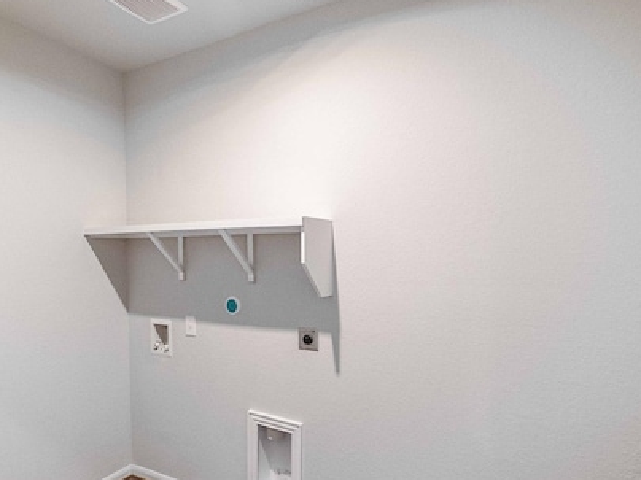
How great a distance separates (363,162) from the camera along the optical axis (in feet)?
5.81

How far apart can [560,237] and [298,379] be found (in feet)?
4.25

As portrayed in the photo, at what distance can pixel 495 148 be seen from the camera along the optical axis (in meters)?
1.54

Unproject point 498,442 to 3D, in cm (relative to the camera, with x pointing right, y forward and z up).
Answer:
(70, 148, -81)

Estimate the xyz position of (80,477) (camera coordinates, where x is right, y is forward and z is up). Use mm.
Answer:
(-1424, 2088, -1412)

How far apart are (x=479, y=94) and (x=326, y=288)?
102 centimetres

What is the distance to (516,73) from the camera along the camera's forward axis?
1.52 metres

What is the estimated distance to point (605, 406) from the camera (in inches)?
52.6

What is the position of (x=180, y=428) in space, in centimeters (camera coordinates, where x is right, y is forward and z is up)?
(-86, 222, -116)

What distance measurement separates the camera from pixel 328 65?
73.7 inches

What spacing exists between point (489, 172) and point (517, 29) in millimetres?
537

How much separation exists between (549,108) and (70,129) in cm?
240

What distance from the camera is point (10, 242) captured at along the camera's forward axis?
73.6 inches

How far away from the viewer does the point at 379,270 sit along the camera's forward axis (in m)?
1.72

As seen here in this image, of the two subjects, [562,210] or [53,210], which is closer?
[562,210]

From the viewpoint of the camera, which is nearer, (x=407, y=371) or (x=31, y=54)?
(x=407, y=371)

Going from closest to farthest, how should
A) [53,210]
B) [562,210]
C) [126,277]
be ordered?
[562,210] < [53,210] < [126,277]

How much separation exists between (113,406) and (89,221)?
46.4 inches

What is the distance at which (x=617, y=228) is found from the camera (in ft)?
4.44

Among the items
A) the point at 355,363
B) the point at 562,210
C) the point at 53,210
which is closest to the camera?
the point at 562,210

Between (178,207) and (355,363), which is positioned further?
(178,207)

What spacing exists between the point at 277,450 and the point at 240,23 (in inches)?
90.2

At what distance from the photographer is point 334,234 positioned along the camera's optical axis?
182 cm
